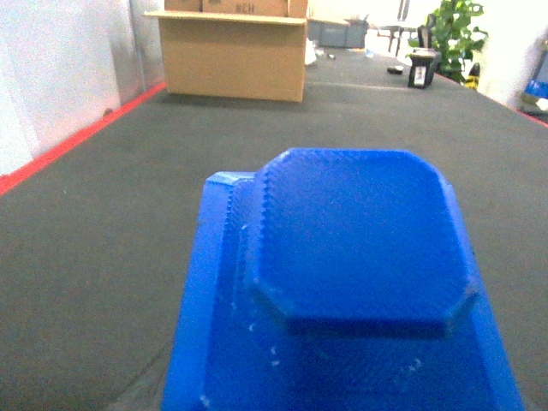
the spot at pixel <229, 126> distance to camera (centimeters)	91.3
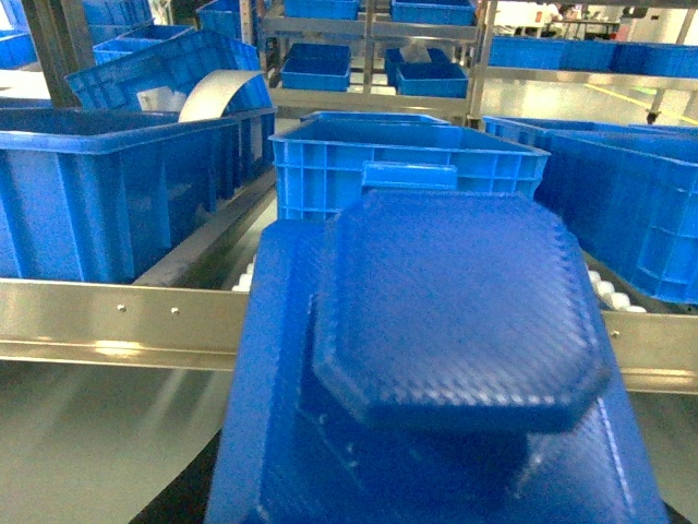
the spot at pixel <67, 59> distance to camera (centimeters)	99.9
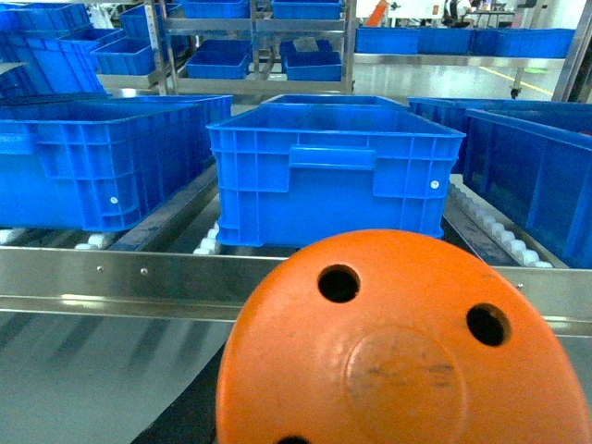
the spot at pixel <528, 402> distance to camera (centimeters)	6.6
